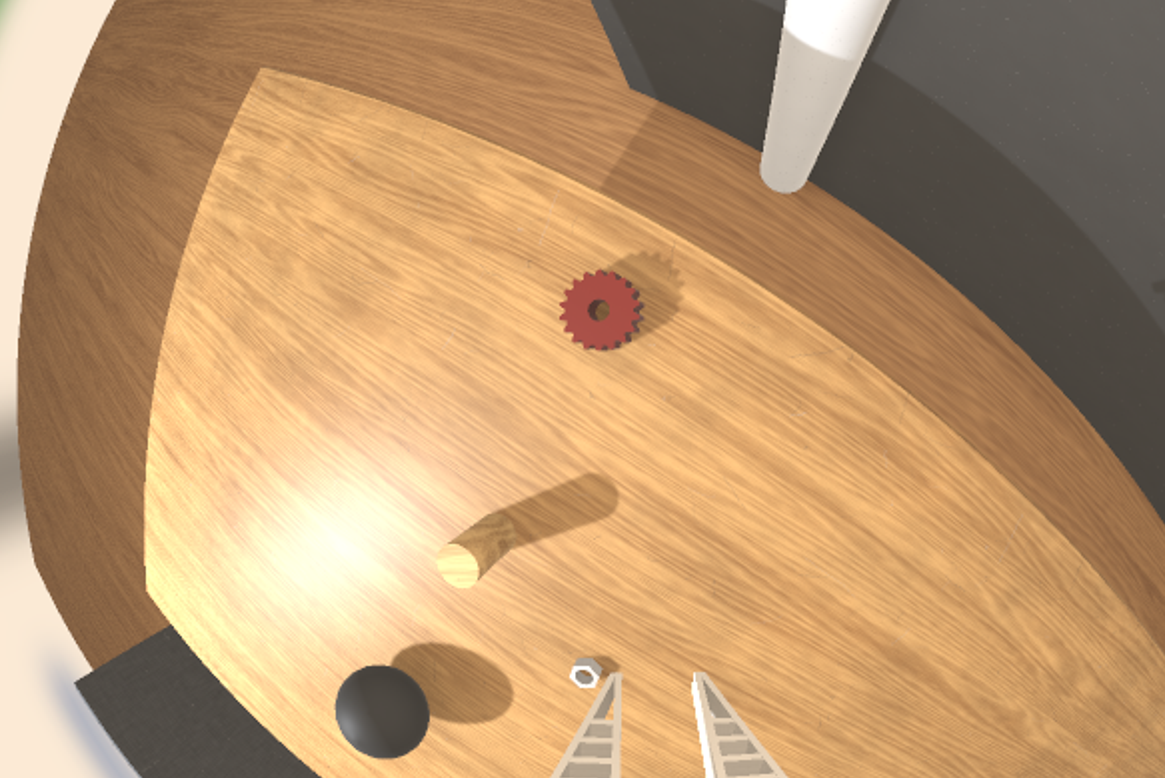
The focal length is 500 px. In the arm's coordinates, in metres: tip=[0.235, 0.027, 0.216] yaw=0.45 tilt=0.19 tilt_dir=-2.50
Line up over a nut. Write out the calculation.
Nut: pixel (590, 669)
Where the gripper would land: (689, 537)
Offset right in the image ≈ -0.051 m
Offset up in the image ≈ -0.082 m
Image right, in the arm's axes = (cos(yaw), sin(yaw)) = (cos(0.45), sin(0.45)) = (0.900, 0.435)
Image up, in the arm's axes = (-sin(yaw), cos(yaw)) = (-0.435, 0.900)
Move = offset right · image right + offset up · image up = -0.051 · (0.900, 0.435) + (-0.082) · (-0.435, 0.900) = (-0.010, -0.096) m
Goal = tip + move = (0.235, 0.027) + (-0.010, -0.096) = (0.225, -0.069) m
Length of the move = √((-0.010)² + (-0.096)²) = 0.097 m
Lined up before the move (within 0.02 m)? 0.097 ≥ 0.02, so no
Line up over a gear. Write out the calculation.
Gear: pixel (588, 305)
Where the gripper would land: (689, 537)
Offset right in the image ≈ -0.048 m
Offset up in the image ≈ 0.113 m
Image right, in the arm's axes = (cos(yaw), sin(yaw)) = (cos(0.45), sin(0.45)) = (0.900, 0.435)
Image up, in the arm's axes = (-sin(yaw), cos(yaw)) = (-0.435, 0.900)
Move = offset right · image right + offset up · image up = -0.048 · (0.900, 0.435) + 0.113 · (-0.435, 0.900) = (-0.092, 0.081) m
Goal = tip + move = (0.235, 0.027) + (-0.092, 0.081) = (0.143, 0.108) m
Length of the move = √((-0.092)² + 0.081²) = 0.123 m
Lined up before the move (within 0.02 m)? 0.123 ≥ 0.02, so no
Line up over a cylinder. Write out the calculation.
Cylinder: pixel (476, 551)
Where the gripper would land: (689, 537)
Offset right in the image ≈ -0.096 m
Offset up in the image ≈ 0.001 m
Image right, in the arm's axes = (cos(yaw), sin(yaw)) = (cos(0.45), sin(0.45)) = (0.900, 0.435)
Image up, in the arm's axes = (-sin(yaw), cos(yaw)) = (-0.435, 0.900)
Move = offset right · image right + offset up · image up = -0.096 · (0.900, 0.435) + 0.001 · (-0.435, 0.900) = (-0.087, -0.041) m
Goal = tip + move = (0.235, 0.027) + (-0.087, -0.041) = (0.148, -0.014) m
Length of the move = √((-0.087)² + (-0.041)²) = 0.096 m
Lined up before the move (within 0.02 m)? 0.096 ≥ 0.02, so no
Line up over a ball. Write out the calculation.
Ball: pixel (382, 713)
Where the gripper would land: (689, 537)
Offset right in the image ≈ -0.175 m
Offset up in the image ≈ -0.118 m
Image right, in the arm's axes = (cos(yaw), sin(yaw)) = (cos(0.45), sin(0.45)) = (0.900, 0.435)
Image up, in the arm's axes = (-sin(yaw), cos(yaw)) = (-0.435, 0.900)
Move = offset right · image right + offset up · image up = -0.175 · (0.900, 0.435) + (-0.118) · (-0.435, 0.900) = (-0.106, -0.182) m
Goal = tip + move = (0.235, 0.027) + (-0.106, -0.182) = (0.129, -0.155) m
Length of the move = √((-0.106)² + (-0.182)²) = 0.211 m
Lined up before the move (within 0.02 m)? 0.211 ≥ 0.02, so no
